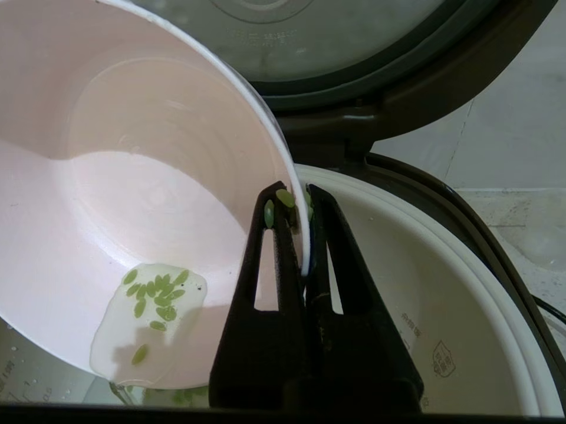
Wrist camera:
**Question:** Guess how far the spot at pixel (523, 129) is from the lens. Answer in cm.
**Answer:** It's about 41.0 cm away.

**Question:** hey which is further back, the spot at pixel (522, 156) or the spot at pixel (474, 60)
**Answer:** The spot at pixel (522, 156) is the farther one.

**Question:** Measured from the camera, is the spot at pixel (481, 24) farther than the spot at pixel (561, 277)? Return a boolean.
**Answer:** False

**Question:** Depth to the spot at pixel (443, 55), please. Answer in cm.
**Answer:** Estimated at 19.3 cm.

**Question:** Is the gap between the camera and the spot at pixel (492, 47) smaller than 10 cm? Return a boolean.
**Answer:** False

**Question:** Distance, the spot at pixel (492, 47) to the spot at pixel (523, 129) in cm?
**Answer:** Just about 27.7 cm.

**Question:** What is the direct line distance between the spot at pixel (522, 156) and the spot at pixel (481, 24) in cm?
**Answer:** Close to 30.5 cm.

